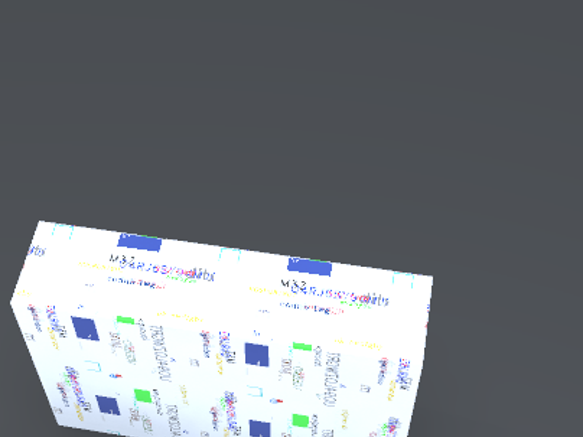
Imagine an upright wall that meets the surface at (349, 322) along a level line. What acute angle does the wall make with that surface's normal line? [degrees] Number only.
0
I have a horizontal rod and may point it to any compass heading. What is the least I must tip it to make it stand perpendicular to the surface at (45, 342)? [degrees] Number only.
0
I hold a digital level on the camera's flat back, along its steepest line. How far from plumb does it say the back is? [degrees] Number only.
55
